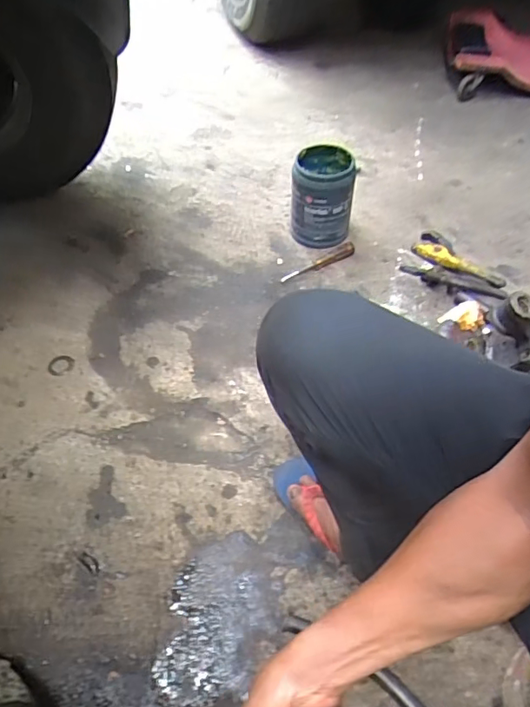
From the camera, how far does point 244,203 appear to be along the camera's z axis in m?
1.263

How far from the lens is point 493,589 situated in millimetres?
390

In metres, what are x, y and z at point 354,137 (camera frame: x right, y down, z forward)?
(0.247, -0.593, 1.423)

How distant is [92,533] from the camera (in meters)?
0.789

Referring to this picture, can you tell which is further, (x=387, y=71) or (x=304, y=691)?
(x=387, y=71)

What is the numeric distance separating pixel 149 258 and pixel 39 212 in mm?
299

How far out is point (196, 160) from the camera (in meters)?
1.360

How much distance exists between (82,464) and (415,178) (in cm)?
104.0

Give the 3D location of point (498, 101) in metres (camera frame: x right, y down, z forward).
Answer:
(0.688, -0.744, 1.528)

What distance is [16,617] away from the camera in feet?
2.360

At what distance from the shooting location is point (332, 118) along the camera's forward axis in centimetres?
151.1

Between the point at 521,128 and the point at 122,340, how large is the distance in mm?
1269

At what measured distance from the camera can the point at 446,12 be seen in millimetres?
1917

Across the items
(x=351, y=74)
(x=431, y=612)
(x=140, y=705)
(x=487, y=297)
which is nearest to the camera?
(x=431, y=612)

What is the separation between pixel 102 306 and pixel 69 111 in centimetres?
43.3

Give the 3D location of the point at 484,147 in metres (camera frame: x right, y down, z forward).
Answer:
(0.605, -0.569, 1.431)

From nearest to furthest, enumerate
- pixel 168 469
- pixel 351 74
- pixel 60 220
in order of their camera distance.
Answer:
pixel 168 469 → pixel 60 220 → pixel 351 74

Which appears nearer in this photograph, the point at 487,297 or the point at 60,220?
the point at 487,297

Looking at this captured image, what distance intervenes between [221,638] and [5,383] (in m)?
0.587

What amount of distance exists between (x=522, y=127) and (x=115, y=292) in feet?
4.039

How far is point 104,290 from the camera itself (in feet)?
3.568

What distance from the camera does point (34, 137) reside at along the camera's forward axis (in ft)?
3.781

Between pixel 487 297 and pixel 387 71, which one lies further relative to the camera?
pixel 387 71
